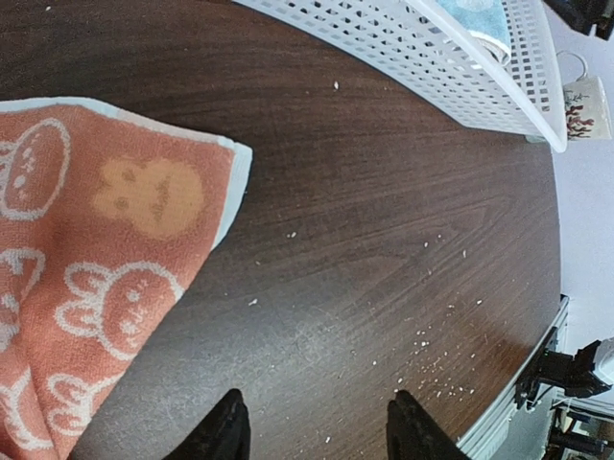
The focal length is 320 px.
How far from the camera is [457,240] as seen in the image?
0.975 feet

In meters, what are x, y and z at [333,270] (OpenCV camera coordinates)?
(0.012, 0.021, 0.217)

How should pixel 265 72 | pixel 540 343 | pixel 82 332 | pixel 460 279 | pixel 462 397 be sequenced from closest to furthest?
1. pixel 82 332
2. pixel 265 72
3. pixel 460 279
4. pixel 462 397
5. pixel 540 343

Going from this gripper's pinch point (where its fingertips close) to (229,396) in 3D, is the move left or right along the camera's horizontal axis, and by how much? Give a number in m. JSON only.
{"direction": "left", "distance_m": 0.026}

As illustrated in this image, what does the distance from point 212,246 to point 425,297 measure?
0.195 meters

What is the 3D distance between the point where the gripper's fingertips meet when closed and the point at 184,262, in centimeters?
9.2

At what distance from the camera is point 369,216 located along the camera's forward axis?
0.766 ft

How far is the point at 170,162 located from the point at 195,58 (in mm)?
68

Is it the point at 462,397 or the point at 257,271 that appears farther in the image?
the point at 462,397

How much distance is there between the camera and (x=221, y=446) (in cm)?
6.7

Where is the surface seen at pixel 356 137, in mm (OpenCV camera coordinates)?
(30, -74, 226)

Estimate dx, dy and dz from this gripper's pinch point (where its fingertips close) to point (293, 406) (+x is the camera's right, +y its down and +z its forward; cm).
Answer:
(-1.6, 6.2, 10.9)

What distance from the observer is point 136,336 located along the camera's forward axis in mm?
132

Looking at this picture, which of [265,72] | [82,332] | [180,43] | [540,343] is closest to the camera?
[82,332]

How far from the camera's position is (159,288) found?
13.8 cm

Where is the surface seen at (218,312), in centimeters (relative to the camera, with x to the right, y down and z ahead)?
(-5.5, 4.2, 17.5)

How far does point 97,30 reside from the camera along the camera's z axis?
0.417ft

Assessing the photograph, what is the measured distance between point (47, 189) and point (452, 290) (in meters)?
0.325

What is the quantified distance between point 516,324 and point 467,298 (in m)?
0.170

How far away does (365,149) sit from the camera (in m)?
0.230

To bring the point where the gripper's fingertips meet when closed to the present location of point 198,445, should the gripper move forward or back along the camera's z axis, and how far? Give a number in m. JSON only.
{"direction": "back", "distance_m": 0.032}

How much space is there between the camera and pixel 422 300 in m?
0.270

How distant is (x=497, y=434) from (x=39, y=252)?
0.594 metres

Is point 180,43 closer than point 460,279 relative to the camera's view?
Yes

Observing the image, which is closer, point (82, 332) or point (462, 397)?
point (82, 332)

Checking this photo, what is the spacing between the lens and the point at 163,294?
0.139 metres

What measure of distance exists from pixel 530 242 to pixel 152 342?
0.492 m
